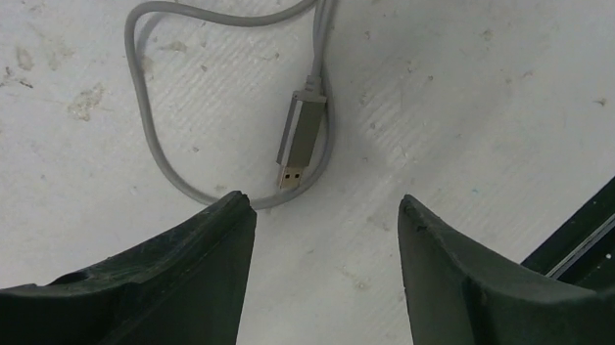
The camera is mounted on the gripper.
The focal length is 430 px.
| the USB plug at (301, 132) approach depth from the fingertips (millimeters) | 53 |
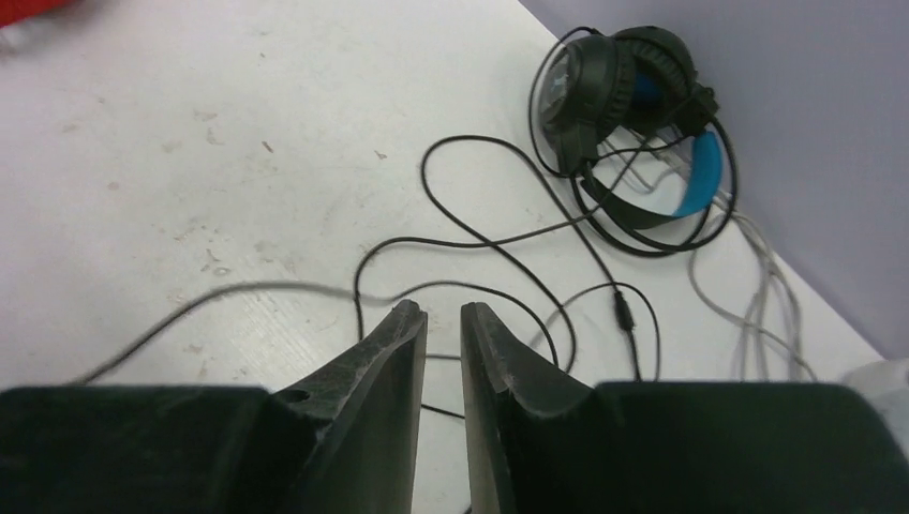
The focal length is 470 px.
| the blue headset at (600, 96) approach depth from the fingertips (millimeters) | 273 |
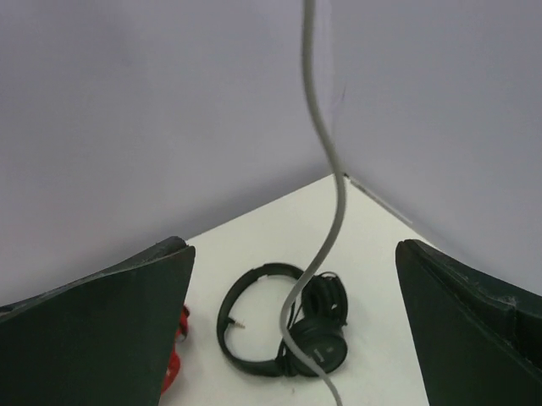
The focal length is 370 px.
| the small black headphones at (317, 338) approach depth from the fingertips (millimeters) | 60 |
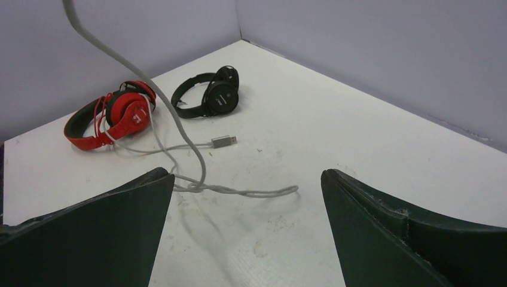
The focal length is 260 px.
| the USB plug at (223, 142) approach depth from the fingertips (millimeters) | 242 |
